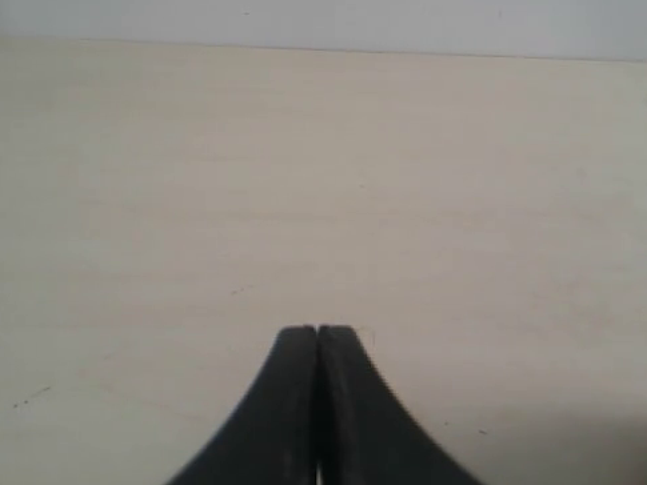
Of the spot at pixel 430,235 and the spot at pixel 468,412, the more remote from the camera is the spot at pixel 430,235.
The camera is separated from the spot at pixel 492,300 by 0.386 m.
The z-distance from the camera to the spot at pixel 216,191 is 0.452 m.
